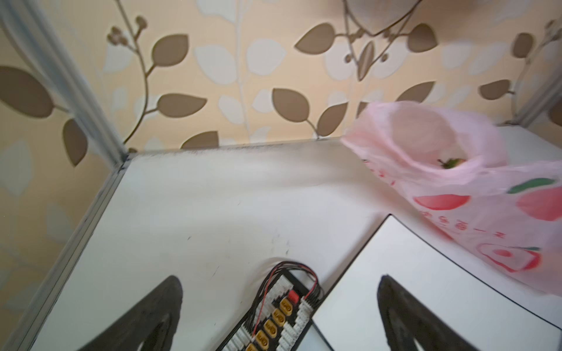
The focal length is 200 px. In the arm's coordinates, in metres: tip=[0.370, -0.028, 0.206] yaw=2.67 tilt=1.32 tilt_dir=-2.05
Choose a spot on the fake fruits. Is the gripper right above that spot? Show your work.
Fake fruits: pixel (453, 163)
Going straight down, the gripper lands: below the picture
Error right in the picture ≈ 0.194 m
Error up in the picture ≈ 0.132 m
Picture right, in the arm's axes = (cos(yaw), sin(yaw)) = (cos(2.67), sin(2.67)) = (-0.891, 0.454)
Picture up, in the arm's axes = (-sin(yaw), cos(yaw)) = (-0.454, -0.891)
Move = error right × picture right + error up × picture up = 0.194 × (-0.891, 0.454) + 0.132 × (-0.454, -0.891) = (-0.233, -0.030) m
New position = tip + move = (0.370, -0.028) + (-0.233, -0.030) = (0.137, -0.058) m
Distance to move = √((-0.233)² + (-0.030)²) = 0.235 m
Lined up (within 0.02 m)? 0.235 ≥ 0.02, so no
